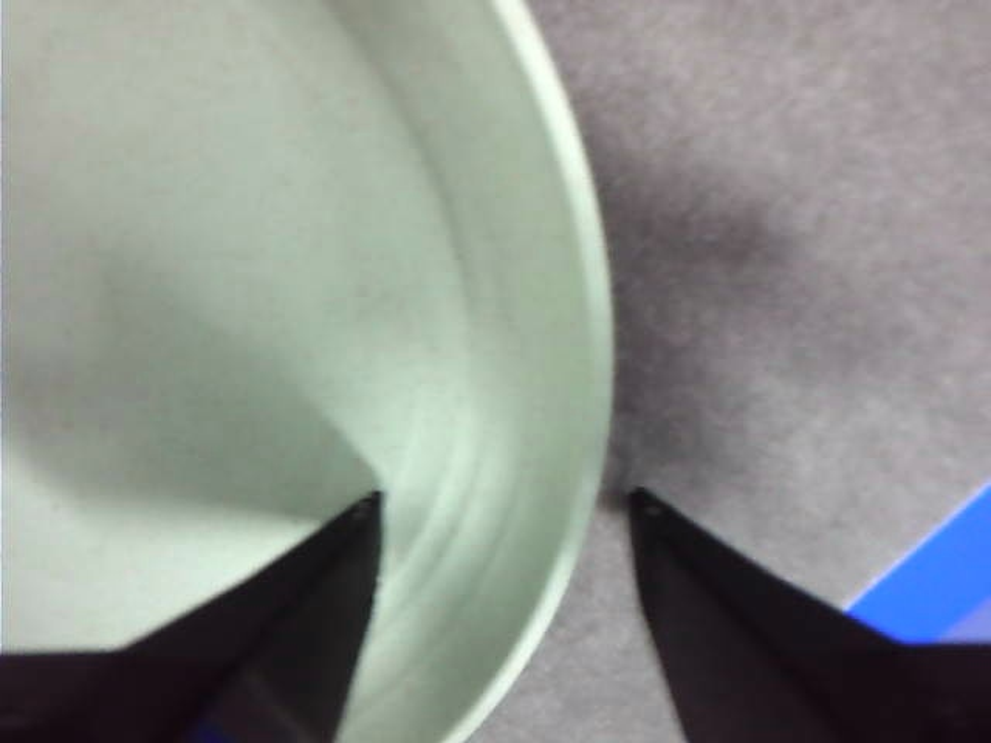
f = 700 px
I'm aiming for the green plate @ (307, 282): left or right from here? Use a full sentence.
To grasp the green plate @ (307, 282), the jaws have to slide left.
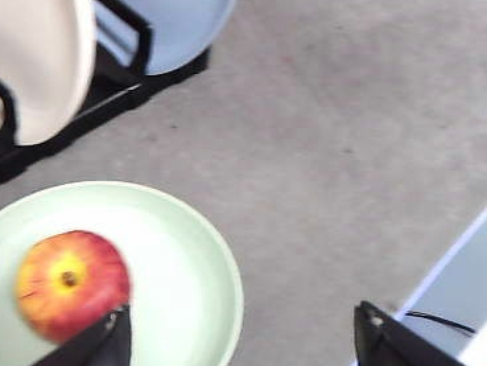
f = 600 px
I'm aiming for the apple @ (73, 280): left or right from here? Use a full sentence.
To grasp the apple @ (73, 280), the jaws have to slide left.
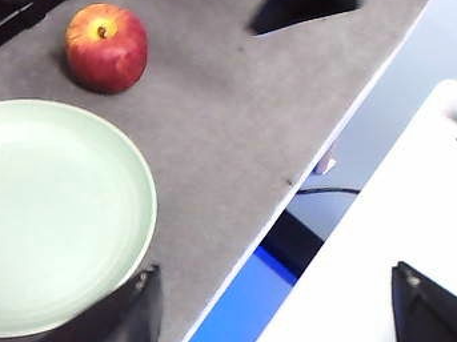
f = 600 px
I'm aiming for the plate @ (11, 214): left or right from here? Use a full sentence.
To grasp the plate @ (11, 214), the jaws have to slide left.
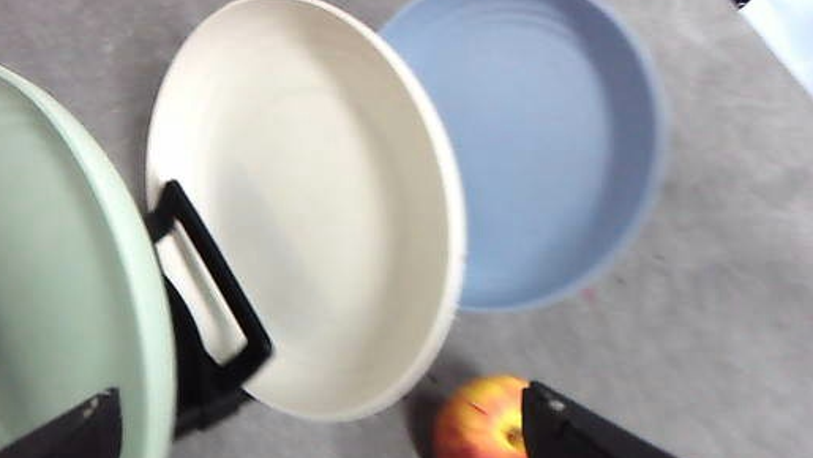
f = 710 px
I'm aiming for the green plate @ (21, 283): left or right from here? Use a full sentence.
To grasp the green plate @ (21, 283), the jaws have to slide left.
